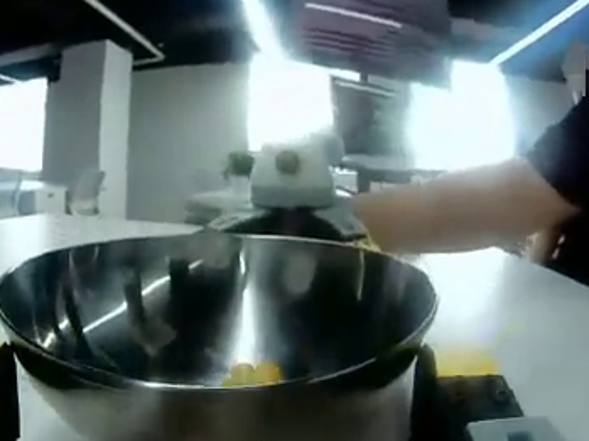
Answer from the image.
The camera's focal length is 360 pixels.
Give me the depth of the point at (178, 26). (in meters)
3.59 m.
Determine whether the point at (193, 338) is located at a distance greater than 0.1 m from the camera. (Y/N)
Y.
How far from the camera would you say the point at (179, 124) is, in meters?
4.54 m.
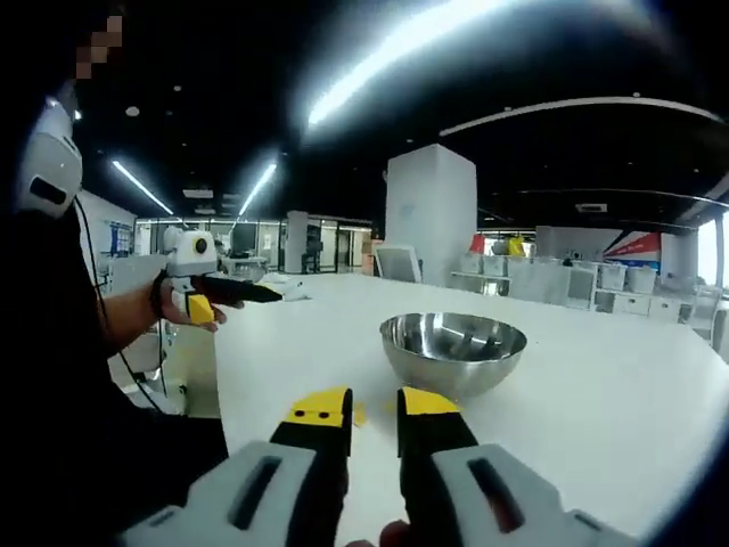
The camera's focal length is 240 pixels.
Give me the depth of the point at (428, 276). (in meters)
3.18 m.
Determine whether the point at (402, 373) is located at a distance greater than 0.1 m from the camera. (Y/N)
Y.
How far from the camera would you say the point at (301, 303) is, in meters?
0.84 m.
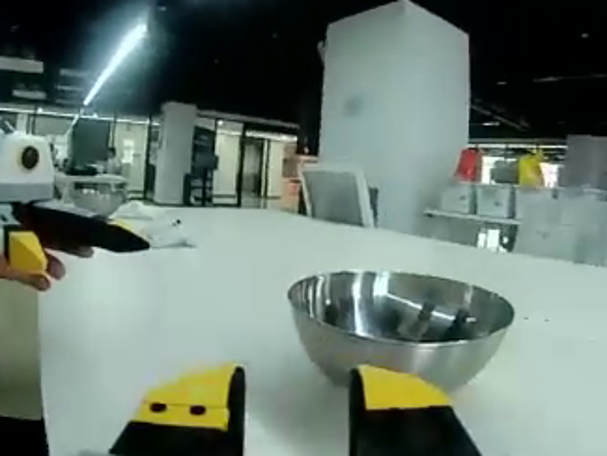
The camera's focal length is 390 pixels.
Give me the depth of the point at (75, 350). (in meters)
0.34 m.
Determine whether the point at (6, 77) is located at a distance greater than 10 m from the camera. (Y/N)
N.
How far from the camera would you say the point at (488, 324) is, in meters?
0.33 m.
